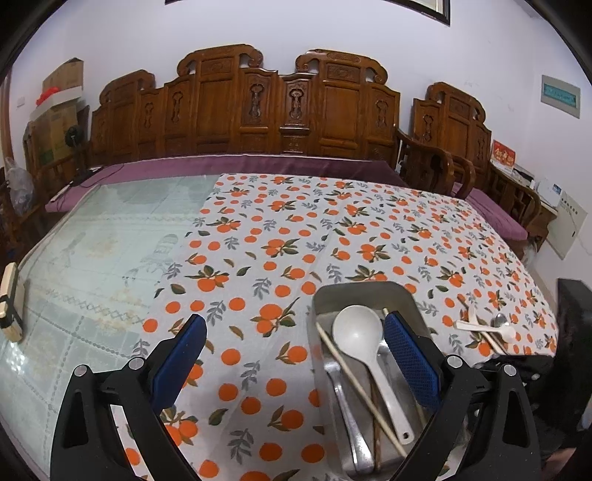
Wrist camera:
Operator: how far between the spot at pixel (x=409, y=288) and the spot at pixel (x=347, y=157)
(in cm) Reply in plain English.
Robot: Going straight from the spot at pixel (x=409, y=288) to the spot at pixel (x=347, y=157) covers 103.2 centimeters.
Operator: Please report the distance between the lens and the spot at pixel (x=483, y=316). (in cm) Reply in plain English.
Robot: Seen from the camera, the spot at pixel (x=483, y=316) lies at a depth of 27.4 centimeters.
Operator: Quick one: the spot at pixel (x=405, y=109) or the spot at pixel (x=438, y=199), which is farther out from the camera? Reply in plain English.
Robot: Of the spot at pixel (x=438, y=199) and the spot at pixel (x=405, y=109), the camera is farther from the spot at pixel (x=405, y=109).
